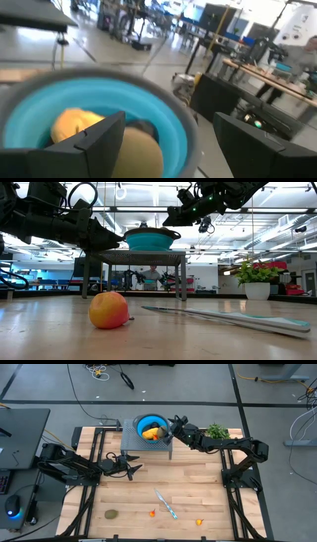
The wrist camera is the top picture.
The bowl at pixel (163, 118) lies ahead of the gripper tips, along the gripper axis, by 4.0 inches.
